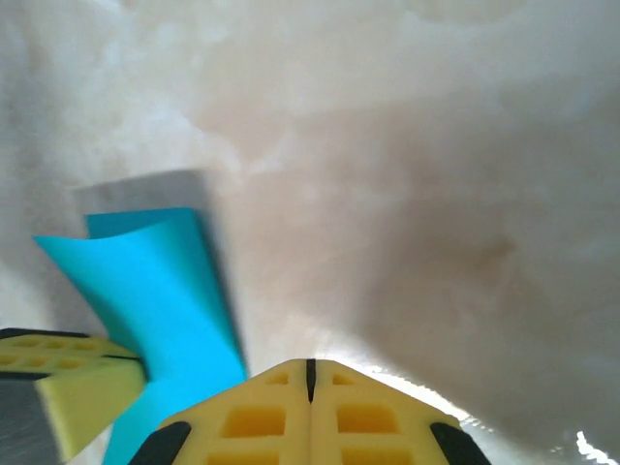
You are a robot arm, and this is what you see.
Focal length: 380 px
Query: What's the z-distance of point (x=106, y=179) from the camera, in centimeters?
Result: I'd estimate 16.4cm.
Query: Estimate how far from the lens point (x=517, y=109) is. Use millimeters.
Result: Around 72mm.
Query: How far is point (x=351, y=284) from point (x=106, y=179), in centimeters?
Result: I'd say 12.3cm.
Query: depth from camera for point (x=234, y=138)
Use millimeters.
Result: Roughly 116mm.
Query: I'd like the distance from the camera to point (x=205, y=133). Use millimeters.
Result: I'd say 123mm.
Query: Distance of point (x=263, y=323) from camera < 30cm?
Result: Yes
